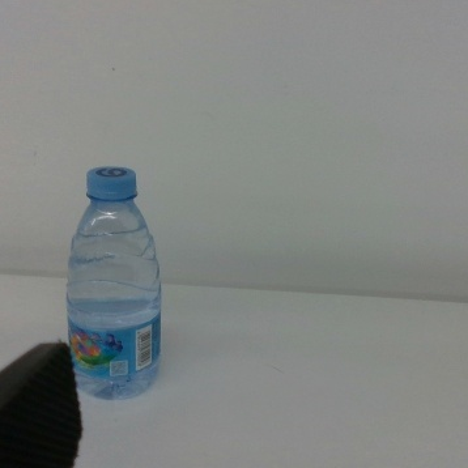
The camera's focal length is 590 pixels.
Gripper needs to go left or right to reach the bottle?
left
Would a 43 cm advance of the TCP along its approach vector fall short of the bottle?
no
